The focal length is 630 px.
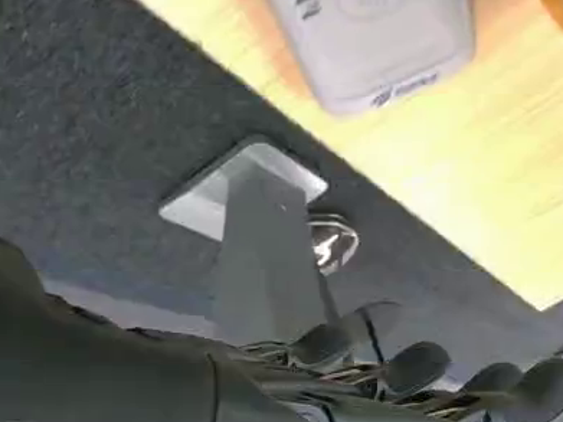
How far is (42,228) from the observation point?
1.535m

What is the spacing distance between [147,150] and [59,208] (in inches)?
10.17

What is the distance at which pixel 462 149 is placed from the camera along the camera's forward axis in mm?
401

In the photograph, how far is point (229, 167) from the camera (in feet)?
4.705

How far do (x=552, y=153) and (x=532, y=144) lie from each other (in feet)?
0.091

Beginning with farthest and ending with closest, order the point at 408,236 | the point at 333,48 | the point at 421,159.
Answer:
the point at 408,236, the point at 421,159, the point at 333,48

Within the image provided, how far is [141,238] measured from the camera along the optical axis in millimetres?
1633

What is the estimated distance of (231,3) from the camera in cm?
28.4

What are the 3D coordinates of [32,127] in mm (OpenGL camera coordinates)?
(-461, 157, -1294)

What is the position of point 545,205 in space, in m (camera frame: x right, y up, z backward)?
(0.220, 0.005, -0.493)

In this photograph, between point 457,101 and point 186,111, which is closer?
point 457,101

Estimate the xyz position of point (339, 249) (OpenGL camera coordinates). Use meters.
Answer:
(0.170, -0.111, -1.784)

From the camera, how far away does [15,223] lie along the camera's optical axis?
1.509m

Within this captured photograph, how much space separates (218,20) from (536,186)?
0.296m

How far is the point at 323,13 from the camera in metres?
0.267

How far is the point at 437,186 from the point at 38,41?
91.5 centimetres

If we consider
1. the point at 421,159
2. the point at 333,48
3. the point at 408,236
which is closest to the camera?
the point at 333,48

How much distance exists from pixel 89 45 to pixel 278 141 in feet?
1.475

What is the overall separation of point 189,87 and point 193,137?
14.1 centimetres

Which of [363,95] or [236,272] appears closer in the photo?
[363,95]

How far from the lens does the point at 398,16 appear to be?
276 millimetres

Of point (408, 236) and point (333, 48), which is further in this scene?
point (408, 236)

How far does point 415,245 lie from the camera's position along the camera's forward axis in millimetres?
1954
